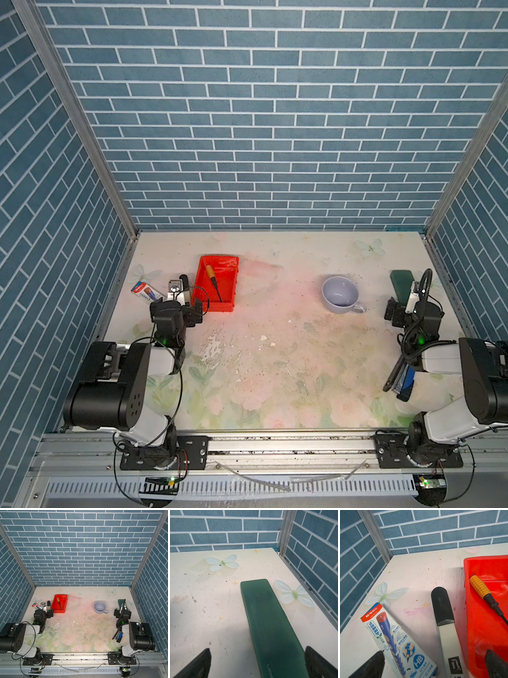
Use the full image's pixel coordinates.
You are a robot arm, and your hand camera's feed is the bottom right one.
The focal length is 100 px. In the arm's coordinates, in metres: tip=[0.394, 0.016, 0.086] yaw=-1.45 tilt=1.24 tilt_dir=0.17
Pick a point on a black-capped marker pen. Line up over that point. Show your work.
Black-capped marker pen: pixel (442, 604)
Where the gripper would land: (441, 670)
Error right in the image: about 0.011 m
Error up in the image: about 0.069 m
Image right, in the arm's axes = (cos(yaw), sin(yaw)) = (cos(-1.45), sin(-1.45)) = (0.121, -0.993)
Image up, in the arm's axes = (-sin(yaw), cos(yaw)) = (0.993, 0.121)
Move = error right * image right + error up * image up = 0.011 * (0.121, -0.993) + 0.069 * (0.993, 0.121) = (0.070, -0.003) m
New position = tip + move = (0.394, 0.016) + (0.070, -0.003) = (0.464, 0.013) m
Distance to move = sqrt(0.070^2 + (-0.003)^2) = 0.070 m
Already lined up (within 0.02 m)? 0.070 >= 0.02, so no
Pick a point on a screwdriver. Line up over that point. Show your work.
Screwdriver: pixel (495, 606)
Where the gripper would land: (441, 670)
Error right in the image: about 0.105 m
Error up in the image: about 0.082 m
Image right, in the arm's axes = (cos(yaw), sin(yaw)) = (cos(-1.45), sin(-1.45)) = (0.121, -0.993)
Image up, in the arm's axes = (-sin(yaw), cos(yaw)) = (0.993, 0.121)
Move = error right * image right + error up * image up = 0.105 * (0.121, -0.993) + 0.082 * (0.993, 0.121) = (0.094, -0.094) m
New position = tip + move = (0.394, 0.016) + (0.094, -0.094) = (0.488, -0.078) m
Distance to move = sqrt(0.094^2 + (-0.094)^2) = 0.133 m
Already lined up (within 0.02 m)? 0.133 >= 0.02, so no
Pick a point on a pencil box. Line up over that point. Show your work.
Pencil box: pixel (393, 634)
Where the gripper would land: (441, 670)
Error right in the image: about -0.085 m
Error up in the image: about 0.053 m
Image right, in the arm's axes = (cos(yaw), sin(yaw)) = (cos(-1.45), sin(-1.45)) = (0.121, -0.993)
Image up, in the arm's axes = (-sin(yaw), cos(yaw)) = (0.993, 0.121)
Move = error right * image right + error up * image up = -0.085 * (0.121, -0.993) + 0.053 * (0.993, 0.121) = (0.042, 0.091) m
New position = tip + move = (0.394, 0.016) + (0.042, 0.091) = (0.436, 0.107) m
Distance to move = sqrt(0.042^2 + 0.091^2) = 0.100 m
Already lined up (within 0.02 m)? 0.100 >= 0.02, so no
